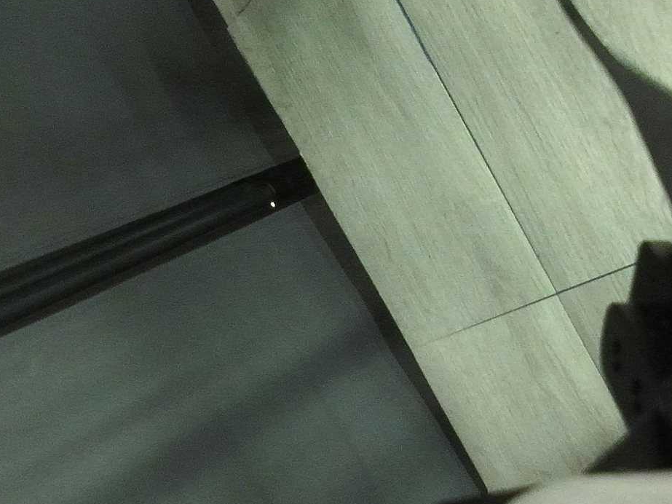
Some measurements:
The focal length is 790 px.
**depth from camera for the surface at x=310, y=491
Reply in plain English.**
Looks like 61.9 cm.

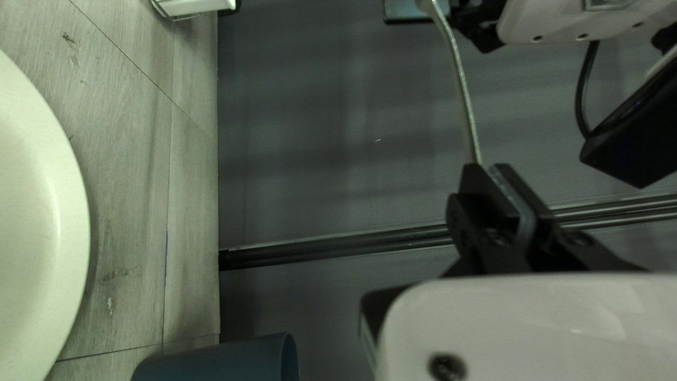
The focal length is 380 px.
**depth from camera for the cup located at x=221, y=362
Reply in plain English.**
Looks like 35.8 cm.

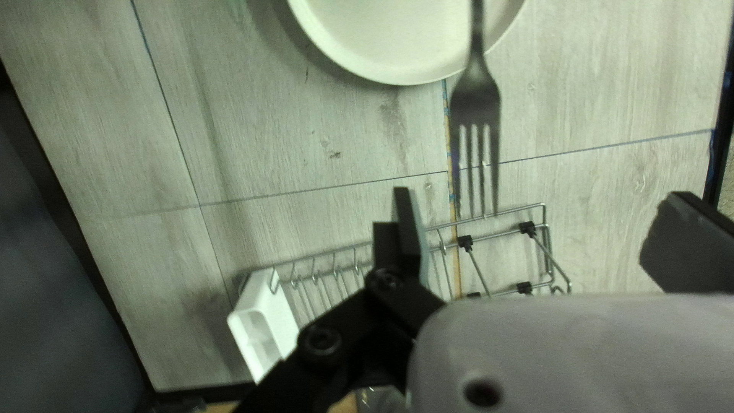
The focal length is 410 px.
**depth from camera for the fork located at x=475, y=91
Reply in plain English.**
Looks like 46.2 cm.

